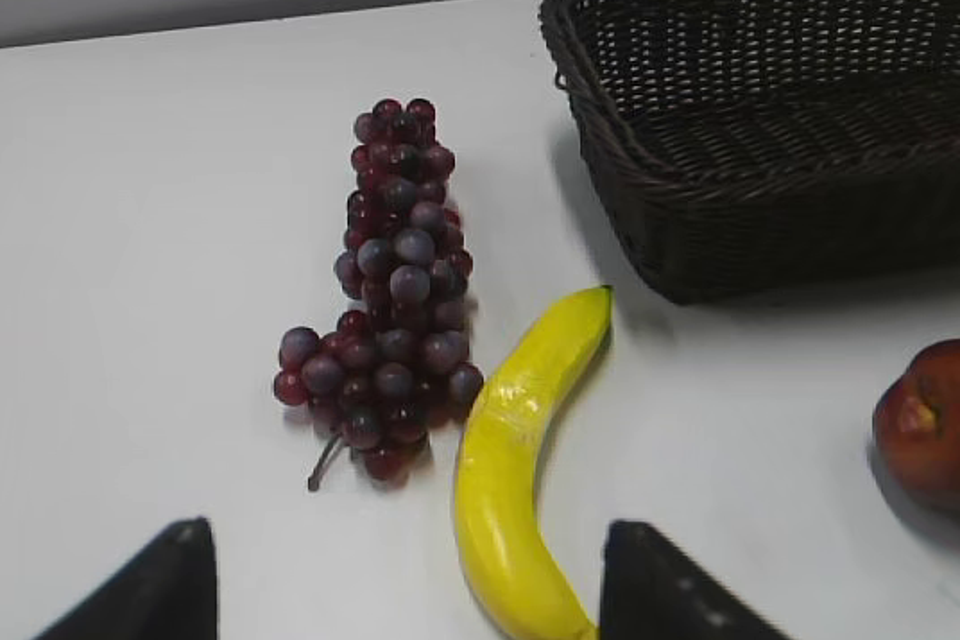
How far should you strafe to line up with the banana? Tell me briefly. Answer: I'd say 4.5 cm right.
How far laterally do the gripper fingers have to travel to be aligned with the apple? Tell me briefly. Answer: Looks like 18.8 cm right.
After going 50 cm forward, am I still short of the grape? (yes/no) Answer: no
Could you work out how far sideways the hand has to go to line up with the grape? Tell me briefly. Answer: 0.4 cm left to line up with the grape.
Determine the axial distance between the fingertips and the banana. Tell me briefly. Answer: About 19.9 cm.
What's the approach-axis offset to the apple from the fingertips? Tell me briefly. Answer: 19.0 cm along the approach axis.
